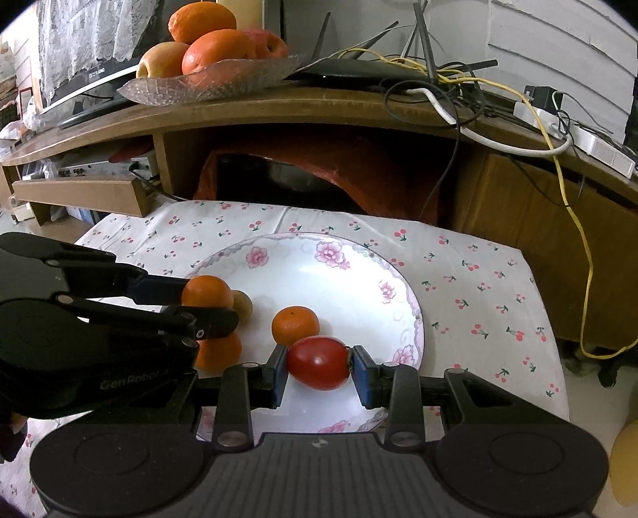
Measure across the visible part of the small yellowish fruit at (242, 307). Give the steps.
Physical size ≈ 2.4 cm
Edges: (242, 291), (243, 325)
Size in the image = sqrt((243 - 242)^2 + (325 - 291)^2) = 34 px
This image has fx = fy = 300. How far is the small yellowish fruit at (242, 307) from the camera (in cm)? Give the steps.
Distance from the camera = focal length * physical size / size in the image = 300 * 2.4 / 34 = 21.2 cm
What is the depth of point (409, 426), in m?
0.061
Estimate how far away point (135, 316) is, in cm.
10.2
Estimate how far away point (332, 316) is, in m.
0.218
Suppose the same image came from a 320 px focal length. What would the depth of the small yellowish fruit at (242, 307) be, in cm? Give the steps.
Distance from the camera = focal length * physical size / size in the image = 320 * 2.4 / 34 = 22.6 cm
